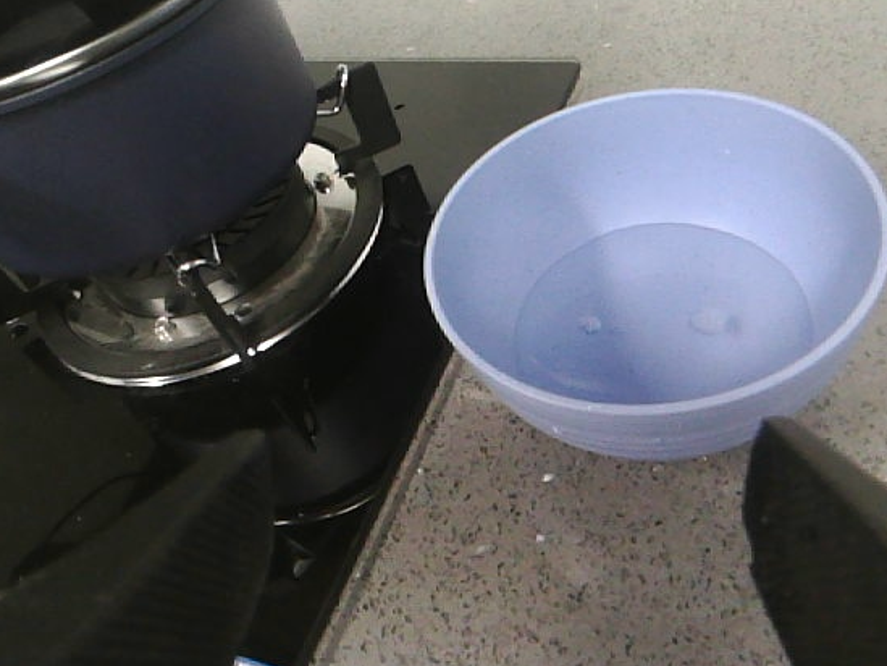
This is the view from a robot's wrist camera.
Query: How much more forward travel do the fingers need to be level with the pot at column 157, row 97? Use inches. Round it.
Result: 7 in along the approach axis.
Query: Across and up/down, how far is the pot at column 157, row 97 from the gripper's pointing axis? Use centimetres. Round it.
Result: The gripper should go 12 cm to the left and 3 cm up.
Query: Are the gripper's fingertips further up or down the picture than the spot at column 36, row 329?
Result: The gripper's fingertips are further down in the picture.
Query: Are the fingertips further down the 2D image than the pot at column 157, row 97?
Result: Yes.
